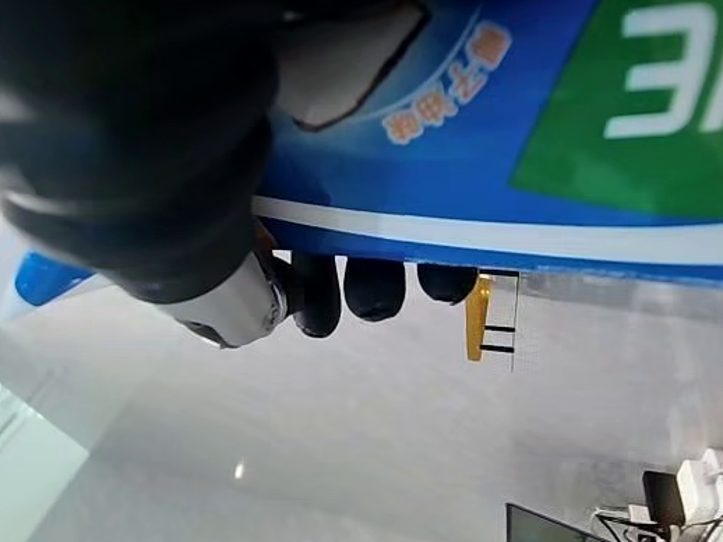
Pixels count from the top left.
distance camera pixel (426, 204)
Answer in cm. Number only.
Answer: 8.8
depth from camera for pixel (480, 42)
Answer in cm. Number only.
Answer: 7.4
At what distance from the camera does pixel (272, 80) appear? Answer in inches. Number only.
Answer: 2.9
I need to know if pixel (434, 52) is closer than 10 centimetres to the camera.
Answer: Yes
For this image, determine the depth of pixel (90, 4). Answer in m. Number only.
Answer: 0.049
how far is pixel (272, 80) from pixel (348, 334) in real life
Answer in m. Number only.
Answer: 0.812
